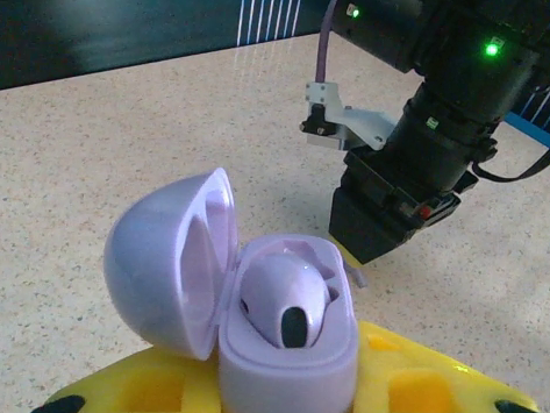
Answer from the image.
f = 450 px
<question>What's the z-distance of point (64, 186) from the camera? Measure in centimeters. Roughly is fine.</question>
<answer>40 cm</answer>
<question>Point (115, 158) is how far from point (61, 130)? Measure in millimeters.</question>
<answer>69 mm</answer>
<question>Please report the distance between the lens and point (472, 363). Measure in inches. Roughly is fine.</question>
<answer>13 in</answer>
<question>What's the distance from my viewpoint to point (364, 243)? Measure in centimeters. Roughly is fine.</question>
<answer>33 cm</answer>
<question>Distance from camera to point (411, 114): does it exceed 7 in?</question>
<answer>yep</answer>
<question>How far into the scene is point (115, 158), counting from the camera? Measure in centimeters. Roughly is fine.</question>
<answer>43 cm</answer>
